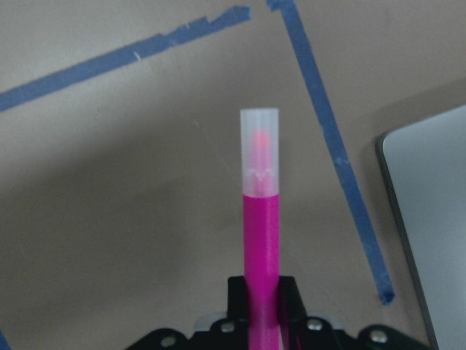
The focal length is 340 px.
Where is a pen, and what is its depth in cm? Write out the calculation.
Position in the image: (259, 123)
Opposite edges: (244, 229), (278, 229)
Size in pixels = 278 - 244 = 34 px
True size ~ 1.5 cm
Distance = focal length * true size / size in pixels = 340 * 1.5 / 34 = 15.0 cm
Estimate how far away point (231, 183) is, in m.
0.207
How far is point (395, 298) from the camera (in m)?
0.224
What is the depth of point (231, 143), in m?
0.204
